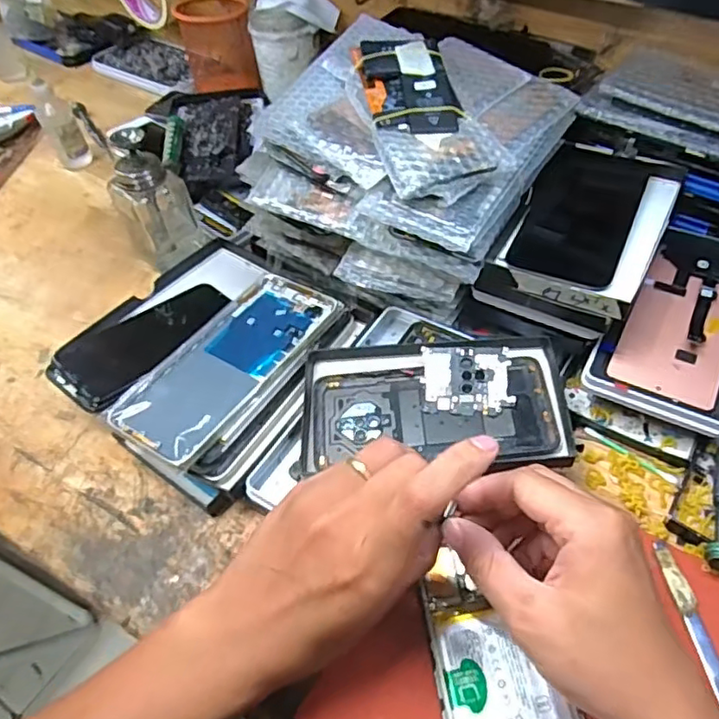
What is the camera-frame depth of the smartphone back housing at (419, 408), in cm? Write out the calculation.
Opposite edges: (302, 412), (566, 401)
True size across the view: about 18.1 cm
Apparent size = sqrt((566 - 302)^2 + (412 - 401)^2) = 264 px
Focal length: about 610 px
Distance = focal length * true size / apparent size = 610 * 18.1 / 264 = 41.8 cm
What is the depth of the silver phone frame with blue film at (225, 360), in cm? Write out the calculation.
Opposite edges: (137, 443), (318, 291)
True size across the view: about 17.3 cm
Apparent size = sqrt((318 - 137)^2 + (443 - 291)^2) = 236 px
Distance = focal length * true size / apparent size = 610 * 17.3 / 236 = 44.7 cm
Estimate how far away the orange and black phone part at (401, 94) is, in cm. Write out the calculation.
Opposite edges: (353, 50), (458, 131)
True size across the view: about 9.5 cm
Apparent size = sqrt((458 - 353)^2 + (131 - 50)^2) = 133 px
Distance = focal length * true size / apparent size = 610 * 9.5 / 133 = 43.6 cm
